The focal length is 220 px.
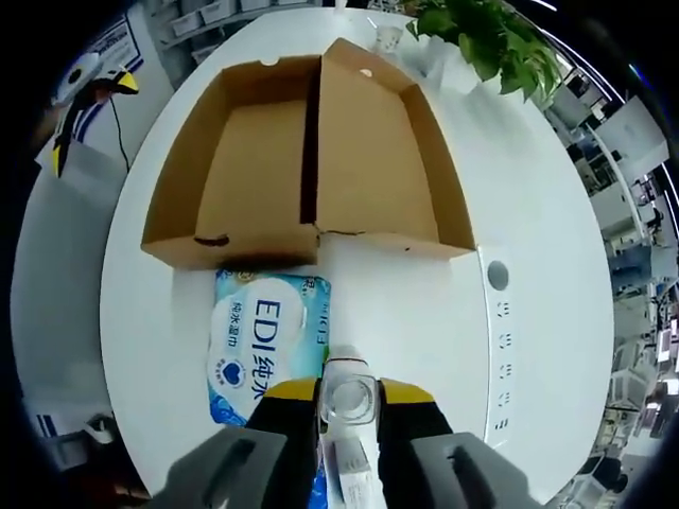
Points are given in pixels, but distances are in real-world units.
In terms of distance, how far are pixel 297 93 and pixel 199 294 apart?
327 millimetres

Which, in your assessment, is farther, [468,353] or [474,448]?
[468,353]

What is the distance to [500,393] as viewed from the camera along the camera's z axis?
219 mm

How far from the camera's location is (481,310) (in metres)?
0.24

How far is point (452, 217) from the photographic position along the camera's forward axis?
0.742 feet

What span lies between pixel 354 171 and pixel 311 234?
0.07 metres

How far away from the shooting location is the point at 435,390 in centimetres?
21.3

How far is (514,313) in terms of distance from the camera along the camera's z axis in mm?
243

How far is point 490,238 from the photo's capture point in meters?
0.26

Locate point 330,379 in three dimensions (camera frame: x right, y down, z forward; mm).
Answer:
(-9, 53, 104)

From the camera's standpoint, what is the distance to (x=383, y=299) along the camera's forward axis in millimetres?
228

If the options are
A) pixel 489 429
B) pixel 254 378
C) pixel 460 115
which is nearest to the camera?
pixel 254 378

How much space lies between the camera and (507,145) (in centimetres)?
32.1

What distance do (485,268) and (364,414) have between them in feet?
0.79

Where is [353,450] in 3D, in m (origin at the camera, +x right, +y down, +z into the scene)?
(0.004, 0.168, 0.166)

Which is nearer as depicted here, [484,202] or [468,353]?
[468,353]

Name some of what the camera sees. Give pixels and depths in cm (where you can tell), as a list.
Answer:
- clear cap [348, 401]
- blue wet-wipe pack [265, 346]: 14.5 cm
- tray [309, 158]: 25.1 cm

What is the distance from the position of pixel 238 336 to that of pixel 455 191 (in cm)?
25.6
